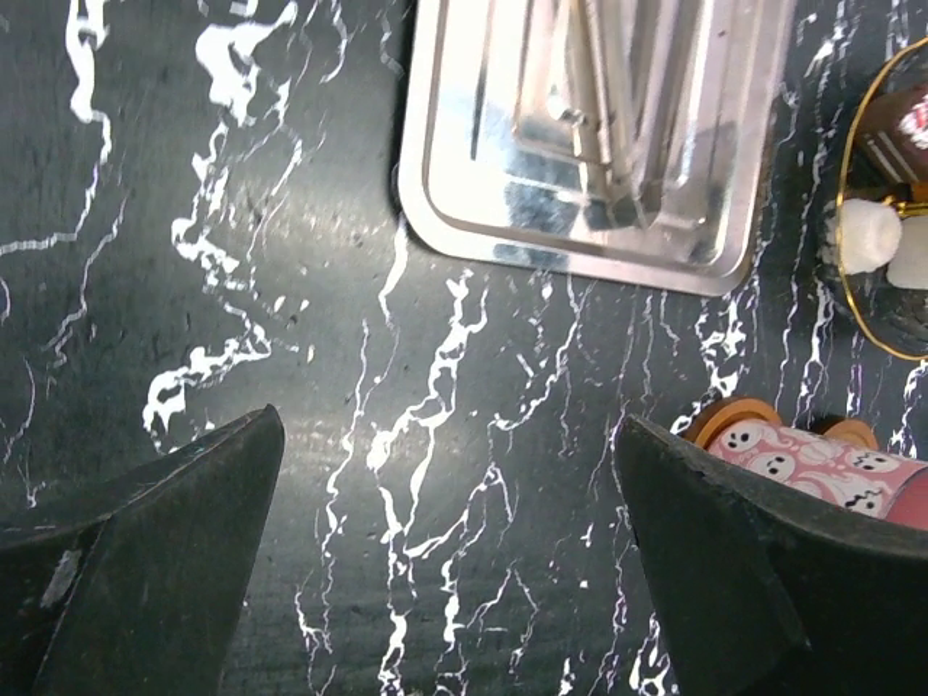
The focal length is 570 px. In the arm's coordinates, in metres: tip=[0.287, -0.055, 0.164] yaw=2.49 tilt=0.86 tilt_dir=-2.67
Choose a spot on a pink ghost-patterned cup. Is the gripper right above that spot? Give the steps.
Pink ghost-patterned cup: at (885, 486)
Where the gripper would land: (317, 357)
Gap right in the picture ≈ 0.267 m
Gap up in the picture ≈ -0.068 m
Picture right, in the arm's axes = (cos(yaw), sin(yaw)) = (cos(2.49), sin(2.49)) = (-0.795, 0.606)
Picture up, in the arm's axes = (-sin(yaw), cos(yaw)) = (-0.606, -0.795)
Move = gap right × picture right + gap up × picture up = 0.267 × (-0.795, 0.606) + (-0.068) × (-0.606, -0.795) = (-0.171, 0.216) m
Goal = tip + move = (0.287, -0.055) + (-0.171, 0.216) = (0.116, 0.161) m
Length of the move = √((-0.171)² + 0.216²) = 0.275 m
Lined up (within 0.02 m)? 0.275 ≥ 0.02, so no
